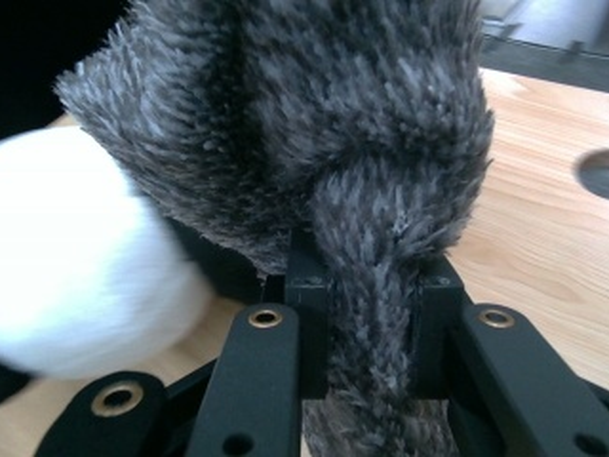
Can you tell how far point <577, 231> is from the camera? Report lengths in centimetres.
about 25 cm

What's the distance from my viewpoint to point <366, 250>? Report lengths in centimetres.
about 8 cm

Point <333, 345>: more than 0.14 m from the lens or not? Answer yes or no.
no

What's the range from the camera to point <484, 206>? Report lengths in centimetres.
about 28 cm

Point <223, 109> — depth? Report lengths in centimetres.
about 8 cm

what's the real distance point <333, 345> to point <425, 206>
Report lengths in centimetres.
about 3 cm

